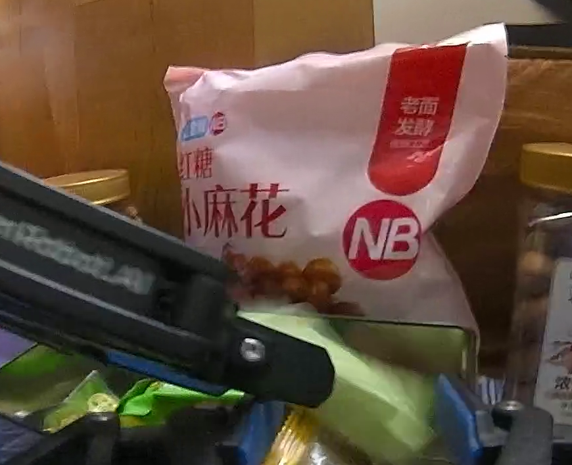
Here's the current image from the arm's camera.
For this image, determine the depth of the spot at pixel (181, 233). Roughly 15.9 inches
So how far is the spot at pixel (278, 258) from the spot at pixel (82, 101)? Roughly 10.2 inches
which one closer to camera, the spot at pixel (33, 151) or the spot at pixel (139, 447)? The spot at pixel (139, 447)
Tell me the distance from the viewpoint to the spot at pixel (302, 304). Roughly 10.7 inches
